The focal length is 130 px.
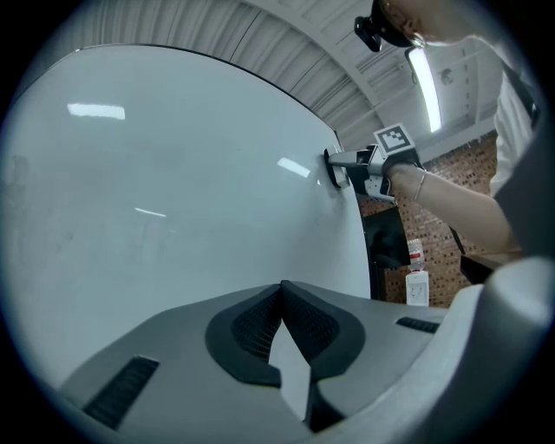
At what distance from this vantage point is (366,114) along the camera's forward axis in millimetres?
1067

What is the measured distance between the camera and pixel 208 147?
13.2cm

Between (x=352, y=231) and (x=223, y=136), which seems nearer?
(x=223, y=136)

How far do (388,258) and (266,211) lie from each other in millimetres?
1641

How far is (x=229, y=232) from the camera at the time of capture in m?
0.125

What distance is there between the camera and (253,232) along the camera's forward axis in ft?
0.457

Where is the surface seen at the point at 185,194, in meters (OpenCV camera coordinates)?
(-0.089, -0.026, 0.108)

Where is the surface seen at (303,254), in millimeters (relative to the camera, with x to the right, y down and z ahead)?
(35, 44, 172)

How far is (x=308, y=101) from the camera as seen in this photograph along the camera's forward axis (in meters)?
1.099

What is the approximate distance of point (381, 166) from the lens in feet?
0.675

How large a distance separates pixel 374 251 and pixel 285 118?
1639 mm

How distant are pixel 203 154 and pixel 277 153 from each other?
115mm

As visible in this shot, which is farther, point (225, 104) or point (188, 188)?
point (225, 104)

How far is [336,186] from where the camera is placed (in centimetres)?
29.0

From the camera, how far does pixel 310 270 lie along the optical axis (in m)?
0.172

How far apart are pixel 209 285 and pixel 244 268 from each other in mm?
36

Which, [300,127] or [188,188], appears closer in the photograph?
[188,188]
